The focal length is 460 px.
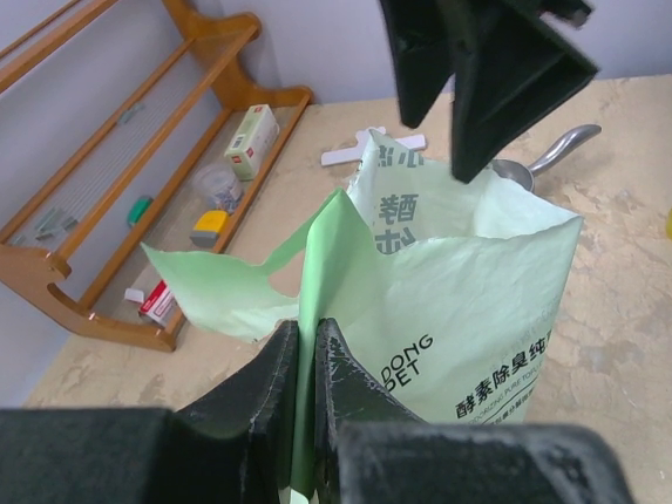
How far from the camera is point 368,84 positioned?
743mm

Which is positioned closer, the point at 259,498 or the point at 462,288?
the point at 259,498

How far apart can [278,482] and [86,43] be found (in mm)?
708

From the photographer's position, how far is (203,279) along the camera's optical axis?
24.5cm

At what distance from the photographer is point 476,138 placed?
22.2cm

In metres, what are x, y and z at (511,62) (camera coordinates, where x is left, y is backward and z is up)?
(-0.076, -0.197, 0.082)

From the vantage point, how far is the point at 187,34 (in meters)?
0.76

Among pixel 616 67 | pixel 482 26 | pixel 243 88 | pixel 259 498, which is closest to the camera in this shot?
pixel 259 498

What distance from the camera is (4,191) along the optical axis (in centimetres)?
53.5

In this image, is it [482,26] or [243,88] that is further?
[243,88]

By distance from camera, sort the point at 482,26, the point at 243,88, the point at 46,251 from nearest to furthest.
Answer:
the point at 482,26, the point at 46,251, the point at 243,88

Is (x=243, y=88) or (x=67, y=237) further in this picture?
(x=243, y=88)

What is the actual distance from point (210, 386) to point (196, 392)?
1.7 cm

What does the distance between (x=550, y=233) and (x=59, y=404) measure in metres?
0.57

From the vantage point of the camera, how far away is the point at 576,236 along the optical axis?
22.8 centimetres

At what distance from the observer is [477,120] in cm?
21.3

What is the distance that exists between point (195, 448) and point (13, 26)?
0.69 metres

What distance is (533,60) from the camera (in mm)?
197

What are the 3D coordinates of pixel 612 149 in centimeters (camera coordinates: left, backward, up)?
(-31.5, -51.6, 11.7)

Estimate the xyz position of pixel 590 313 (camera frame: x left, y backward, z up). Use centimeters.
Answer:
(-22.8, -40.5, -5.5)

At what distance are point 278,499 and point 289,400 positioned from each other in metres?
0.02

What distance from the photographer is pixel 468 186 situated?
0.26 meters

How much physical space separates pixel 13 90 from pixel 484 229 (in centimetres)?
57.3
